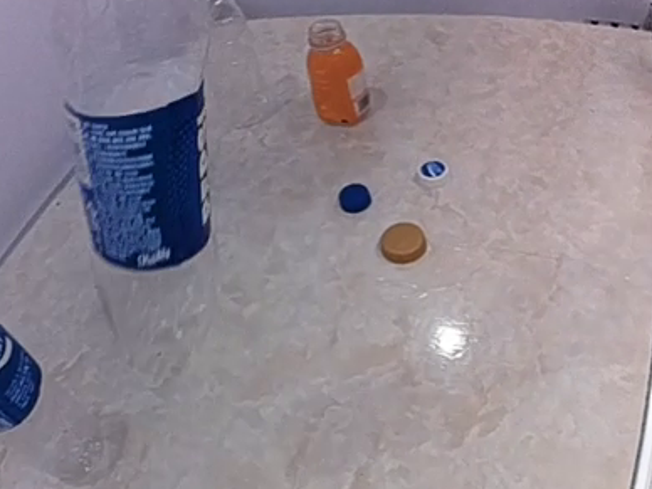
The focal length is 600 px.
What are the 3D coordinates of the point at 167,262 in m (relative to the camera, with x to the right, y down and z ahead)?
(-0.058, 0.006, 0.213)

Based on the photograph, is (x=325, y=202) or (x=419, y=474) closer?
(x=419, y=474)

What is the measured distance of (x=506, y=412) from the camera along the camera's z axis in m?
0.400

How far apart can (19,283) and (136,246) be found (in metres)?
0.515

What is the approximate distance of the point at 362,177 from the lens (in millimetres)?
604

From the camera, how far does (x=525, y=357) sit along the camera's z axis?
427 mm

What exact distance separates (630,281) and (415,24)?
20.10 inches

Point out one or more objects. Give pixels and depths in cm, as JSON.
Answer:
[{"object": "tall bottle", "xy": [140, 148], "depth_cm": 18.1}]

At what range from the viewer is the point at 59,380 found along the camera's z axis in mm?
513

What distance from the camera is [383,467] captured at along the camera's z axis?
0.394 meters

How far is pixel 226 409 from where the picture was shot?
455 mm

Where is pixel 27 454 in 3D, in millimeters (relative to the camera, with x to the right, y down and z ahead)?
(-267, 187, 463)

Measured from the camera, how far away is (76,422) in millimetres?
476

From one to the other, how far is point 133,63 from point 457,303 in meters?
0.360

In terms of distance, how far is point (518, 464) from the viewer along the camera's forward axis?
0.372 meters

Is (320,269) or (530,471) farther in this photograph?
(320,269)

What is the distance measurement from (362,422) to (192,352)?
0.553ft

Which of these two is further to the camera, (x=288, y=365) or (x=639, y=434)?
(x=288, y=365)
